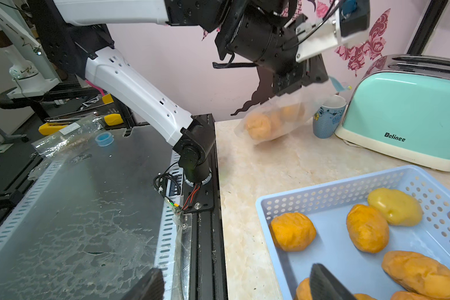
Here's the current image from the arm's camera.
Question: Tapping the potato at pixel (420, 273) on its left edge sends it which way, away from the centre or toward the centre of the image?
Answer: away from the centre

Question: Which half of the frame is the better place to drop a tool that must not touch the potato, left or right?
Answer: left

